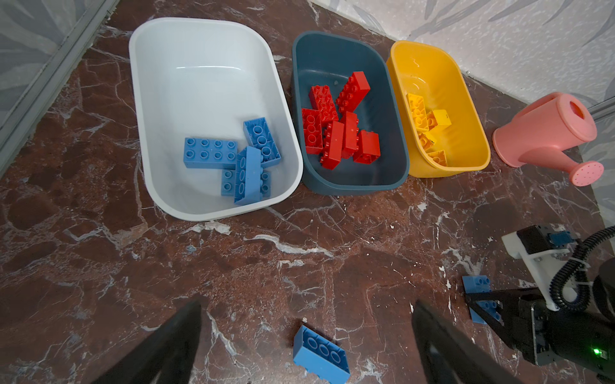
1. If the red lego at 368,152 were pulled directly toward the blue brick at 206,154, would it move to the left or right in the image?
Left
2. If you stuck a marker halfway between the blue brick at 206,154 and the red lego at 368,152, which side of the marker would the blue brick at 206,154 be on, left or right?
Left
3. Which way should a virtual pan shift the view, right or left, so that the white tub at 206,80 drifts toward the edge?
Right
4. Which way, left or right, should you tell someone standing behind the camera and facing the same way to turn so the white tub at 206,80 is straight ahead?
Left
